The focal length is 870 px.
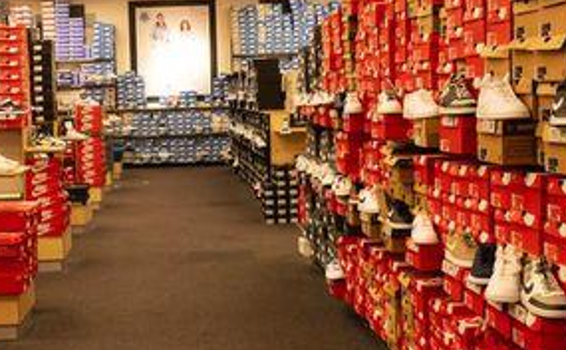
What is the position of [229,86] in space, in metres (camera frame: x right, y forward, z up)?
(-1.03, 16.48, 1.68)

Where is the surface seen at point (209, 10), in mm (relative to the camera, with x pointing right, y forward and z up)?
(-1677, 19625, 3723)

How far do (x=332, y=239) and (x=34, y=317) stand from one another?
7.62 ft

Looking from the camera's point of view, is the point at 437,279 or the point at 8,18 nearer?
the point at 437,279

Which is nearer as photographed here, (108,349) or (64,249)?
(108,349)

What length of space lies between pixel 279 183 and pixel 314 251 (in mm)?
2817

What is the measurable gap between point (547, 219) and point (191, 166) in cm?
1585

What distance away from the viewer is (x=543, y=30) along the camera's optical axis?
10.2 feet

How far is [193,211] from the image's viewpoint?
456 inches

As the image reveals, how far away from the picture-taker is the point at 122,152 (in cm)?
1776

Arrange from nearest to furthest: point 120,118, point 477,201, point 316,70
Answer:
point 477,201, point 316,70, point 120,118

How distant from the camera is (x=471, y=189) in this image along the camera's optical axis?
377 cm

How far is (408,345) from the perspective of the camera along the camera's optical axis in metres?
4.68

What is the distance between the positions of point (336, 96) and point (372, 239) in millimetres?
1286

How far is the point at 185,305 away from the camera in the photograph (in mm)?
6520

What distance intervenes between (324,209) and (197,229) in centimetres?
331

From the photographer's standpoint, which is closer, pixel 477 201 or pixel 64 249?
pixel 477 201

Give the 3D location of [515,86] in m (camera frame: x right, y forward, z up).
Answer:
(0.86, 3.34, 0.33)

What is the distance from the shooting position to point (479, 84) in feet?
12.1

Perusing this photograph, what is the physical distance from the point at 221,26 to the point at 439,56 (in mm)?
15814

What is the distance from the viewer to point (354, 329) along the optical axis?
5875mm

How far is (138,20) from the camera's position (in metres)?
19.4

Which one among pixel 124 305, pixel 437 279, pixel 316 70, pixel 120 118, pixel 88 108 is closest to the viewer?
pixel 437 279
